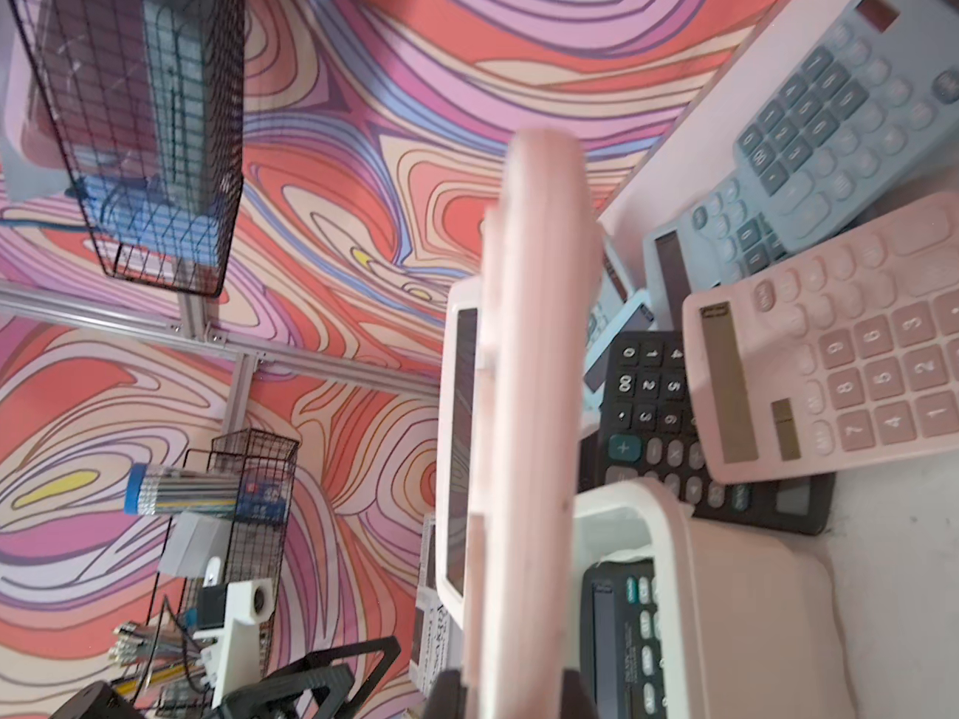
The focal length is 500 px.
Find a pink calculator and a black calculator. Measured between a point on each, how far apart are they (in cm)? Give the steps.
Pink calculator: pixel (856, 357), depth ≈ 26.6 cm
Black calculator: pixel (649, 441), depth ≈ 34.8 cm
Difference in the image plane ≈ 10.1 cm
Depth difference = 34.8 - 26.6 = 8.2 cm
Distance = √(difference in the image plane² + depth difference²) = √(10.1² + 8.2²) = 13.0 cm
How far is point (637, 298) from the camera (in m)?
0.429
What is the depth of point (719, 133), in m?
0.433
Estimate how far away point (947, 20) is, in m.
0.252
